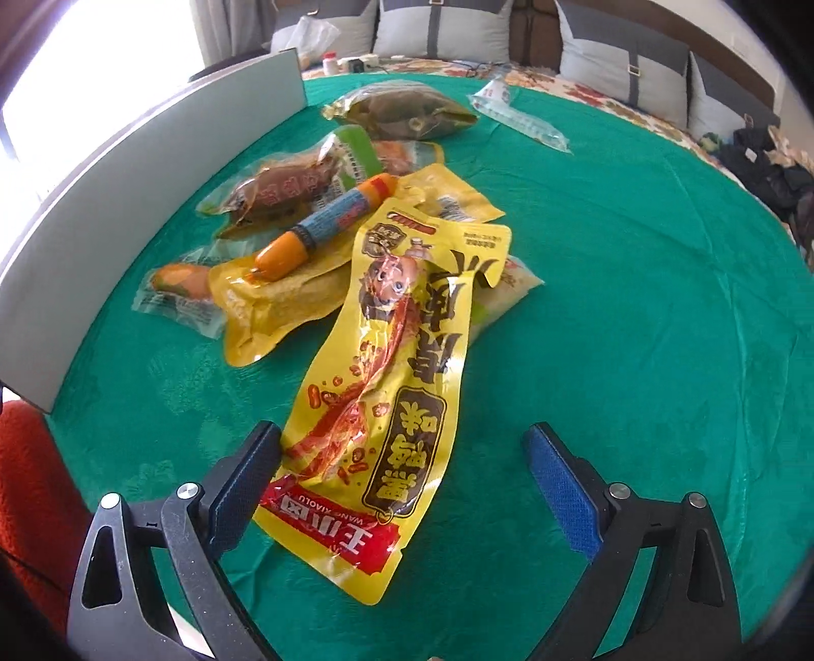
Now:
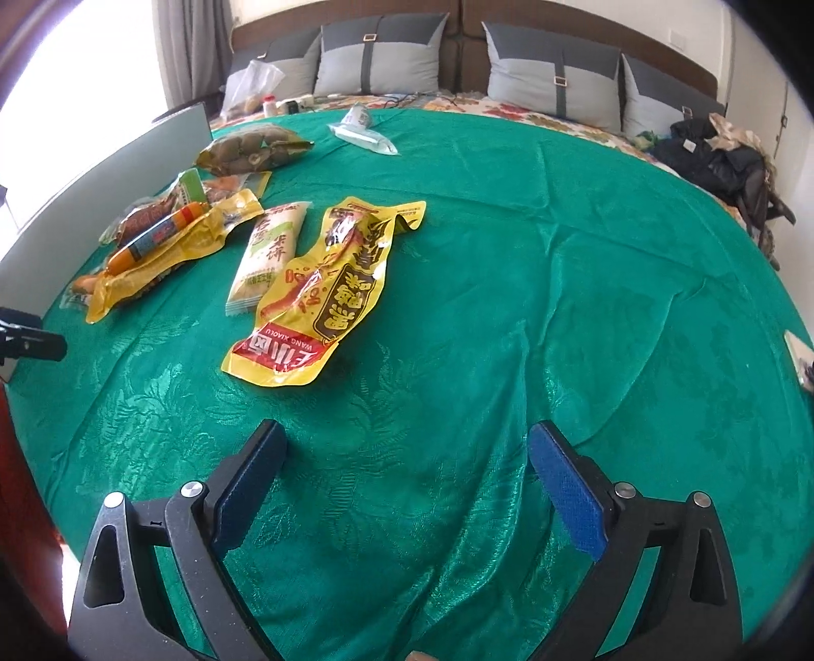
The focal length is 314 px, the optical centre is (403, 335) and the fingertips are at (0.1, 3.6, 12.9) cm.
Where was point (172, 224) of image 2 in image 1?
[364, 203]
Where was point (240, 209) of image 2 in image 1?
[453, 195]
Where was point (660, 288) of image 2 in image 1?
[781, 342]
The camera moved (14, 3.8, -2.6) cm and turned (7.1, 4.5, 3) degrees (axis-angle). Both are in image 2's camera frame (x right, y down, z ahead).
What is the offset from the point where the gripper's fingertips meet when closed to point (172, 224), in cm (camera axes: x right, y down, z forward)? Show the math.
In image 1: (364, 203)
Lens distortion: too large to triangulate
Depth ~ 18.1 cm
Right of the camera ~ -17.7 cm
Down from the camera ~ -8.5 cm
From the fingertips = (right, down, depth) - fingertips = (-17.7, -8.5, 18.1) - (0.1, 3.6, 12.9) = (-17.8, -12.1, 5.2) cm
Would closing now pinch that exact spot? no
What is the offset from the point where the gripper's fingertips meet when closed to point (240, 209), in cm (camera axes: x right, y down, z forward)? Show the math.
In image 1: (453, 195)
Lens distortion: too large to triangulate
Depth ~ 21.0 cm
Right of the camera ~ -12.8 cm
Down from the camera ~ -10.0 cm
From the fingertips = (right, down, depth) - fingertips = (-12.8, -10.0, 21.0) - (0.1, 3.6, 12.9) = (-12.9, -13.6, 8.1) cm
Would closing now pinch that exact spot? no
